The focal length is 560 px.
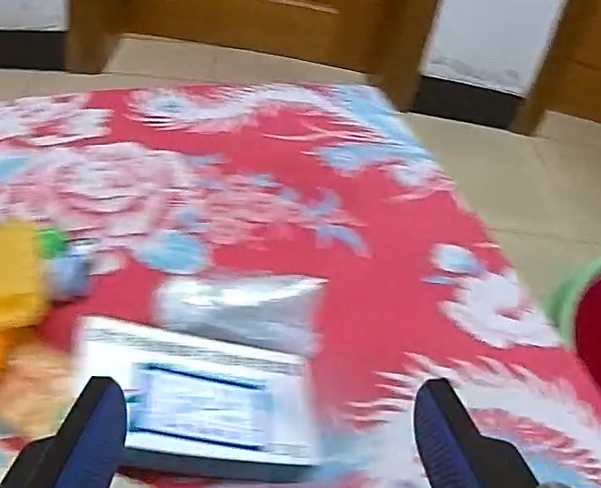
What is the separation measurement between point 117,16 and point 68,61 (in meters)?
0.24

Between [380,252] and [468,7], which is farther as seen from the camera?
[468,7]

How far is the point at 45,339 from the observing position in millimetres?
227

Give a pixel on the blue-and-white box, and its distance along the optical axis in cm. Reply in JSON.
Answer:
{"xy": [220, 411], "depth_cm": 18.9}

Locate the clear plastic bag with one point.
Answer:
[243, 310]

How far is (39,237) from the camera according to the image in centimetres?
22.7

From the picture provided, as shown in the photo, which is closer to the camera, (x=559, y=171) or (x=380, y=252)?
(x=380, y=252)

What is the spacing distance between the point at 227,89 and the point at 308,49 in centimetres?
135.6

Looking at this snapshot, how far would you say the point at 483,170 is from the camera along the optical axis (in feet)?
4.76

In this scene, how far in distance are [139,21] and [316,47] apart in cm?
56.1

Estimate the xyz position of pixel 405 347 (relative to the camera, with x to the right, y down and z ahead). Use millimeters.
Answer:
(50, 49, 262)

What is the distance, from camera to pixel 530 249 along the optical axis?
49.28 inches

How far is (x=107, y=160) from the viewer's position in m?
0.33

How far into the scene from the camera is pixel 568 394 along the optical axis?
254 mm

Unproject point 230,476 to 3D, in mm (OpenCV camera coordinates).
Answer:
(-25, 85, 192)

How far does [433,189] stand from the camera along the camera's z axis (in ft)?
1.18

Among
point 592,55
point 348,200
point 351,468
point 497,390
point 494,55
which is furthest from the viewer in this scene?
point 592,55

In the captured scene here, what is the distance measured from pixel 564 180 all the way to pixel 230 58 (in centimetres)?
106.1

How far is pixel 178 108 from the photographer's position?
0.38m
